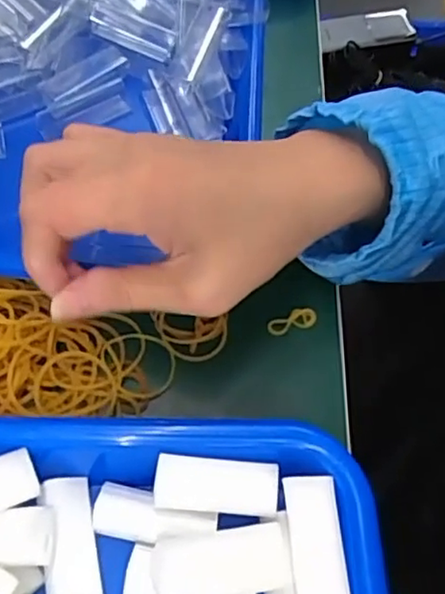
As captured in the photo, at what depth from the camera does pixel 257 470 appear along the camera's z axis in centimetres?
24.3

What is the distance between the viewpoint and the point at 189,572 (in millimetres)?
219

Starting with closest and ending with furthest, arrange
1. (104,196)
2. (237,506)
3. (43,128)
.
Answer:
1. (104,196)
2. (237,506)
3. (43,128)

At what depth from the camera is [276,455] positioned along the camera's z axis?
24.3 cm

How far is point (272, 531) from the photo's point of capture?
0.757 ft

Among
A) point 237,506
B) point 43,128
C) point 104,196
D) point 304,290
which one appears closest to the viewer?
point 104,196

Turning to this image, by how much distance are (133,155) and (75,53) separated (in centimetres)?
15.9

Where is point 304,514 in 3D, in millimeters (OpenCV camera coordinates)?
(29, 76, 233)

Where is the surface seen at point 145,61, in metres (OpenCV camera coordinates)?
(-0.046, -0.142, 0.350)

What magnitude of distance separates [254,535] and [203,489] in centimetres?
2.4

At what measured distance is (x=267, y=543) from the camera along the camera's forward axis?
229mm

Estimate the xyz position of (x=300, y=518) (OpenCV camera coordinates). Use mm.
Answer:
(28, 77, 233)

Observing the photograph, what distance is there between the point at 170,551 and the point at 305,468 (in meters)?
0.058

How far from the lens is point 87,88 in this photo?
342 mm

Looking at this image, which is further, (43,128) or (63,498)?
(43,128)

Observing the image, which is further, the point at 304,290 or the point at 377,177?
the point at 304,290

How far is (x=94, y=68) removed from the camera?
34.5 centimetres

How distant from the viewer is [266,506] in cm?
24.1

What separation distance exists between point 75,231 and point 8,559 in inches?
4.31

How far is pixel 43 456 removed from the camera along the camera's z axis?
238mm

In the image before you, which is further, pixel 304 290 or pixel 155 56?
pixel 155 56

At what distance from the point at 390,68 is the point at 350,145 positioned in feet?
1.797

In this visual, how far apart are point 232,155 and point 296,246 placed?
44 mm
